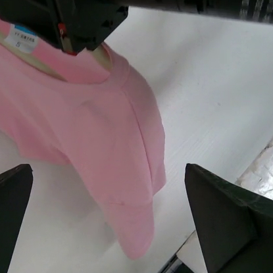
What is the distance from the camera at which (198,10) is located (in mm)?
107

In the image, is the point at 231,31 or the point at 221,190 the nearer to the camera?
the point at 221,190

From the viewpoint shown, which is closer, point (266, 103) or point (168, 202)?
point (168, 202)

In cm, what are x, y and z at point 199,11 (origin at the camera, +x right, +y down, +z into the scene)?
(2.6, -5.1, 10.7)

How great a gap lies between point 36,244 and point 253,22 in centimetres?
45.3

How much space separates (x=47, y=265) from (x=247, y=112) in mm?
461

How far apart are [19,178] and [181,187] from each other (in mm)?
373

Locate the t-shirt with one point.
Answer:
[95, 125]

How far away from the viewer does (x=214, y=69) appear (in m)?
0.541

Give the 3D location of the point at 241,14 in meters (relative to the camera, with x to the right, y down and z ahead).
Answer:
(0.039, -0.046, 0.101)

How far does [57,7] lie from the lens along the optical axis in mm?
129

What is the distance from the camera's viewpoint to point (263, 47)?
22.12 inches

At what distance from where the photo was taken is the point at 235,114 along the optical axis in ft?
1.684

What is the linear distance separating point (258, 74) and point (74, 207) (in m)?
0.446

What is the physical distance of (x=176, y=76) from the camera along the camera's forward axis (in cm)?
53.3

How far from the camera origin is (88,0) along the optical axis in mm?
125

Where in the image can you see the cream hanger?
[39,64]

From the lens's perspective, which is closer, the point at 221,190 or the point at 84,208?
the point at 221,190

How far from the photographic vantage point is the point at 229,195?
0.096 m
